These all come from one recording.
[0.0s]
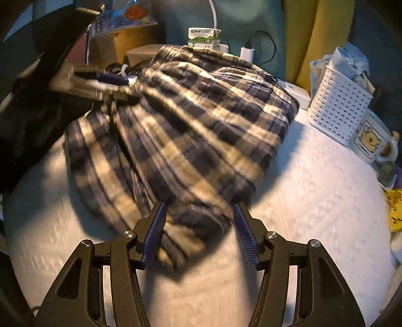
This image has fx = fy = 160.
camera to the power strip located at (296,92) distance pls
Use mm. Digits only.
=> 253
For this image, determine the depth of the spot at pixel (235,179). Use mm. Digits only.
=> 123
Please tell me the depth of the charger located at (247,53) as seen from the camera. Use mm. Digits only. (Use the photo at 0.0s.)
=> 255
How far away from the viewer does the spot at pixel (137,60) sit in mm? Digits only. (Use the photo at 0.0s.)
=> 295
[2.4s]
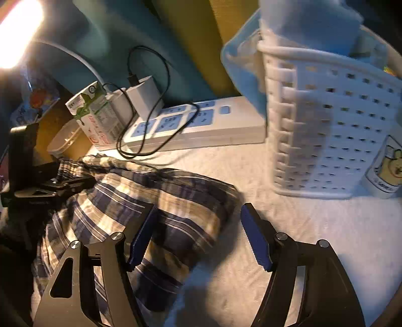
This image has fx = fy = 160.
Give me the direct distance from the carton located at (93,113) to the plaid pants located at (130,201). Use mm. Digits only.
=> 148
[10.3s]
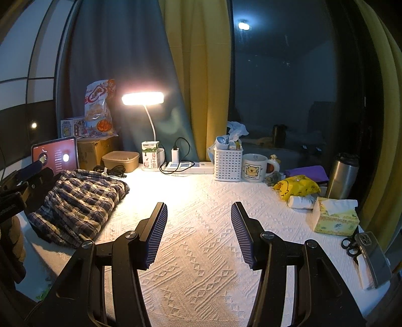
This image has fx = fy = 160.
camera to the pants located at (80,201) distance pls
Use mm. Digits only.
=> 311
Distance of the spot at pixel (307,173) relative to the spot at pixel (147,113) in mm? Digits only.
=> 684
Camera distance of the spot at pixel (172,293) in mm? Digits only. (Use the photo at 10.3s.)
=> 179
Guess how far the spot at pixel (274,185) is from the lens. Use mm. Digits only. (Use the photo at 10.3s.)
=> 487
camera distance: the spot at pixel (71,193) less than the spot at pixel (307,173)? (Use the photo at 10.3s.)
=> yep
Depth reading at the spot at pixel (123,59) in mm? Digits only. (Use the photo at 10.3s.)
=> 505
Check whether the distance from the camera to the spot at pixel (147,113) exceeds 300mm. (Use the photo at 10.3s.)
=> yep
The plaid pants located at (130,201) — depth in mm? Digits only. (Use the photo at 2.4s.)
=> 123
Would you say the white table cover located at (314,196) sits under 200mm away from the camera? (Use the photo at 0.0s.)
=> yep
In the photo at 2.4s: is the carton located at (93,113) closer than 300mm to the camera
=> yep
